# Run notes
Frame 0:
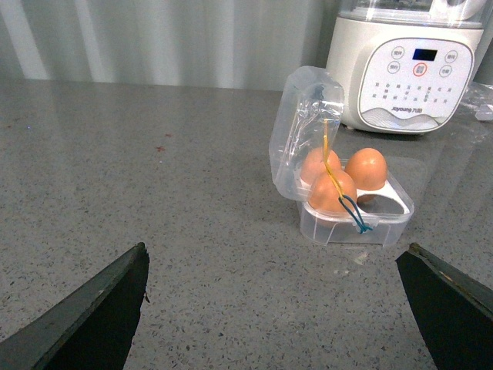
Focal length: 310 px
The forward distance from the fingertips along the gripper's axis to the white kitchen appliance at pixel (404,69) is 37.8 cm.
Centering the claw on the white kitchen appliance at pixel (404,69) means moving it 21.5 cm right and 0.1 cm up.
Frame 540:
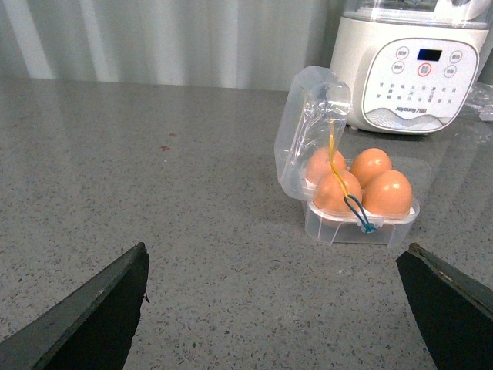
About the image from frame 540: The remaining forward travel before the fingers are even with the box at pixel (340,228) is 13.2 cm.
